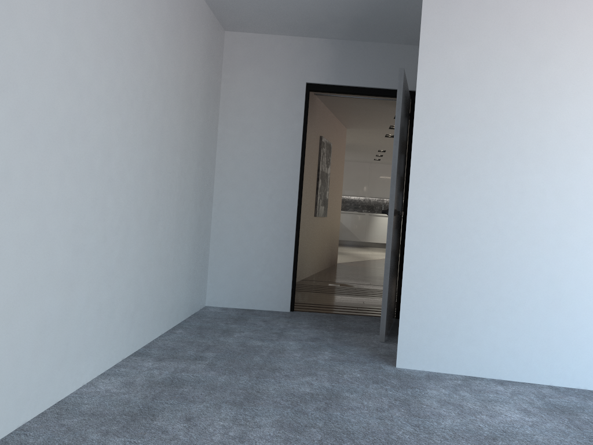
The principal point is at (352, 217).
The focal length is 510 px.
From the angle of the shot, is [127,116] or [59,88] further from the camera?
[127,116]

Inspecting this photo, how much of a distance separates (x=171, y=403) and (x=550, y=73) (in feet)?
8.97

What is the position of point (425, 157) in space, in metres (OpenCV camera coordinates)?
(0.45, -0.37, 3.14)

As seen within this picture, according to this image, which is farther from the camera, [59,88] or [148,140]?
[148,140]

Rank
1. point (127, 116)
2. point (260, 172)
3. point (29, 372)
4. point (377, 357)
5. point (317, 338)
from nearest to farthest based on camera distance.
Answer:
point (29, 372) < point (127, 116) < point (377, 357) < point (317, 338) < point (260, 172)

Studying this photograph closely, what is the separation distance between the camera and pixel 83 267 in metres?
2.41

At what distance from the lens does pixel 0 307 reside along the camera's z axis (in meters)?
1.84

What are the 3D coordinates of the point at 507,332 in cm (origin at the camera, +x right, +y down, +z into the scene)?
(93, 69, 306)

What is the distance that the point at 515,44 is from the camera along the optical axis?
10.1 feet

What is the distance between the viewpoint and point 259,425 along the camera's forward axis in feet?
7.13

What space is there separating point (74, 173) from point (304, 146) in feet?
8.40

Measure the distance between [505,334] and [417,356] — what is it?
55 cm

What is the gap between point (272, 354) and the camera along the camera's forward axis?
3.25 meters

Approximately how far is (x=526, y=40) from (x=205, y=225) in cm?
292

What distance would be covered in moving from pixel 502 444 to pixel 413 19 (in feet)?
10.3

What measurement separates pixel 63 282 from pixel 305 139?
2.75 metres

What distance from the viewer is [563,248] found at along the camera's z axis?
302cm

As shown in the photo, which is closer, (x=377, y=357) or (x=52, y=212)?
(x=52, y=212)

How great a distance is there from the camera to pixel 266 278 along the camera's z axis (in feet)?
15.2

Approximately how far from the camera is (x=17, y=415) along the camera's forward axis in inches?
78.1

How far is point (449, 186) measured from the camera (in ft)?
10.2

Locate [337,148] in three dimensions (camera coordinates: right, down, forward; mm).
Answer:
(-249, -1187, 8721)

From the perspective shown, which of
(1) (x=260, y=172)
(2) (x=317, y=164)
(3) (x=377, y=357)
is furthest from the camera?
(2) (x=317, y=164)
